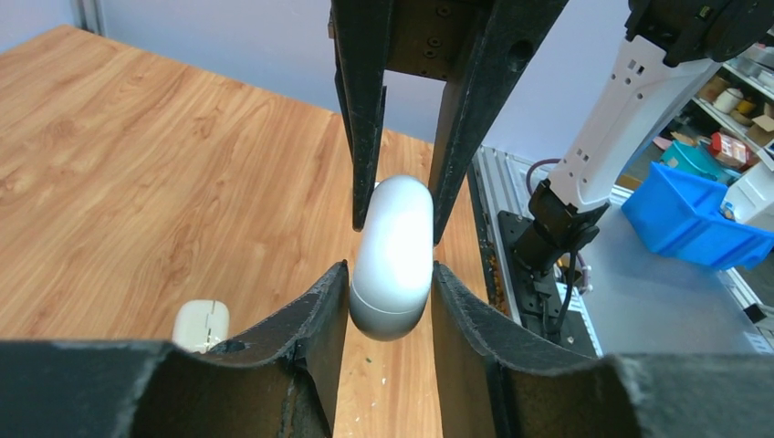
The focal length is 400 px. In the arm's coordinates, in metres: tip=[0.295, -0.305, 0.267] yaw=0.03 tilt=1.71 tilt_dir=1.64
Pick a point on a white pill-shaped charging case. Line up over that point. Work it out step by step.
White pill-shaped charging case: pixel (393, 264)
Where the gripper would land: (390, 268)
Gap right in the picture ≈ -0.008 m
Gap up in the picture ≈ -0.023 m
Picture right, in the arm's axes = (cos(yaw), sin(yaw)) = (cos(0.03), sin(0.03)) = (1.000, 0.030)
Picture up, in the arm's axes = (-sin(yaw), cos(yaw)) = (-0.030, 1.000)
Move = gap right × picture right + gap up × picture up = -0.008 × (1.000, 0.030) + (-0.023) × (-0.030, 1.000) = (-0.007, -0.023) m
New position = tip + move = (0.295, -0.305) + (-0.007, -0.023) = (0.288, -0.328) m
Distance to move = √((-0.007)² + (-0.023)²) = 0.024 m
Lined up before moving (within 0.02 m)? 0.024 ≥ 0.02, so no
